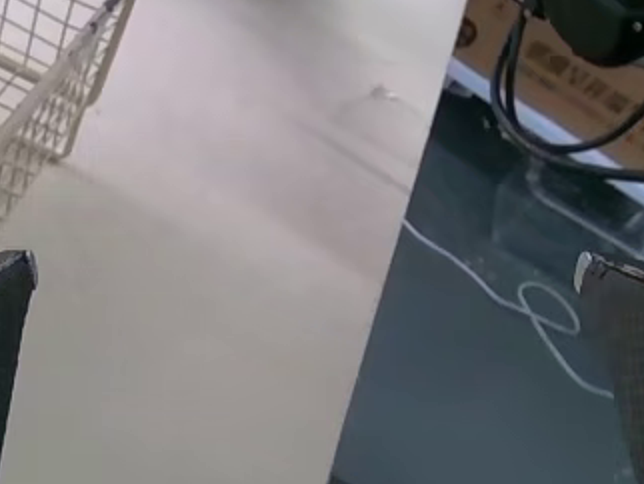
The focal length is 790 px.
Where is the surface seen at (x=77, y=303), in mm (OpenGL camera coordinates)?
(-95, -24, -298)

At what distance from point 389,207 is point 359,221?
0.027 m

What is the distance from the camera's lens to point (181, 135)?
38.7cm

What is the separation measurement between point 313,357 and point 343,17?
280 millimetres

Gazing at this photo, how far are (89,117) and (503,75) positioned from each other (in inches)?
9.23

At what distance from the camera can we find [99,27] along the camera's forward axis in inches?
9.90

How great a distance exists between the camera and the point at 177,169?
0.370m

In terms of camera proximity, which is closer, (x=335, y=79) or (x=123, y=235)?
(x=123, y=235)

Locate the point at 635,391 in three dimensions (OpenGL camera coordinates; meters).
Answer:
(0.036, -0.017, -0.096)

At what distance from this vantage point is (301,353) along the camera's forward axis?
0.338 meters

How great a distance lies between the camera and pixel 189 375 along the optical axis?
0.303 meters

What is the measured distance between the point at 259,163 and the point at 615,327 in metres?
0.315

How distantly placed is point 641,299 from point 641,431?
0.050ft

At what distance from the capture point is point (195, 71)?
0.423 meters

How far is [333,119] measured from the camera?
1.500ft

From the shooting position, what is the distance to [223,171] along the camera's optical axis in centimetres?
38.5

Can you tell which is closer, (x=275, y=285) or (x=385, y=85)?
(x=275, y=285)

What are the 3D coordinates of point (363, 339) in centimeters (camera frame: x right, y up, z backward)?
(1.8, -4.4, -36.2)

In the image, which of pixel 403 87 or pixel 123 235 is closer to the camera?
pixel 123 235

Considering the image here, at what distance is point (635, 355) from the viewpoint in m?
0.095
